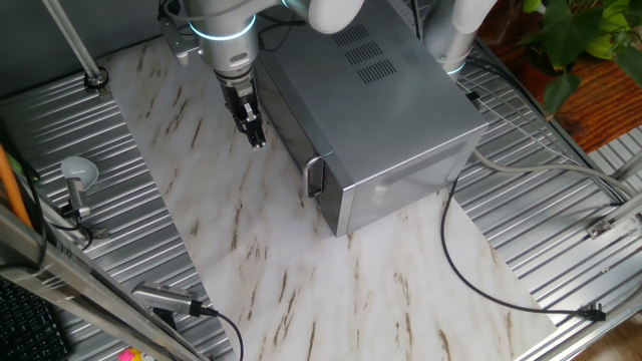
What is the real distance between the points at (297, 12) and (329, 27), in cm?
5.1
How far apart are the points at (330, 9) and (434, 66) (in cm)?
51.5
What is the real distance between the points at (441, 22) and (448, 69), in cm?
13.5
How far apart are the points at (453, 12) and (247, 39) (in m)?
0.447
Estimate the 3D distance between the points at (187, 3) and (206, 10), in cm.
3.1
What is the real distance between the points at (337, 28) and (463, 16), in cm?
38.2
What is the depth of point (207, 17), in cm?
64.1
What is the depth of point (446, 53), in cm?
102.1
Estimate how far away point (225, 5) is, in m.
0.628
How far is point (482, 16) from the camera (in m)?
0.945
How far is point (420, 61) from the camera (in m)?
1.083
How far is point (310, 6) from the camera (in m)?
0.617
